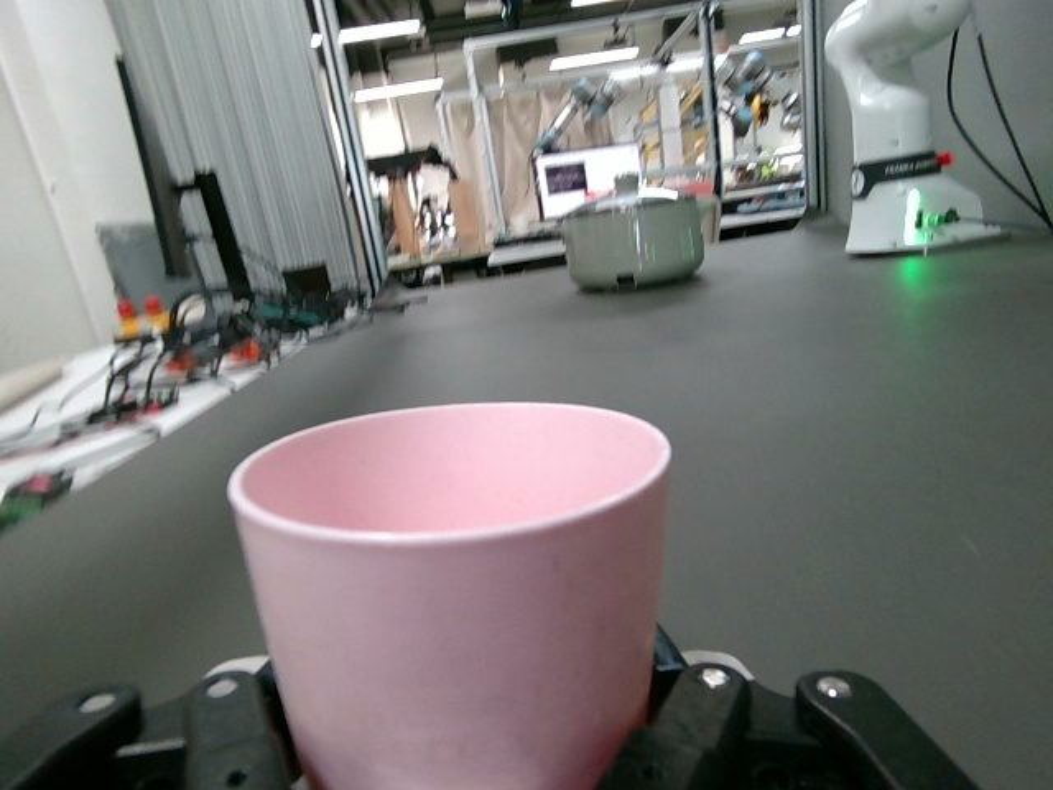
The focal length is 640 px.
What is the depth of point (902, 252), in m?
1.00
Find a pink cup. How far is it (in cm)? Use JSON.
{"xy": [454, 560], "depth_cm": 7.4}
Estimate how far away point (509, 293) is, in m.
1.33
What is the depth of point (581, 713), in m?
0.09
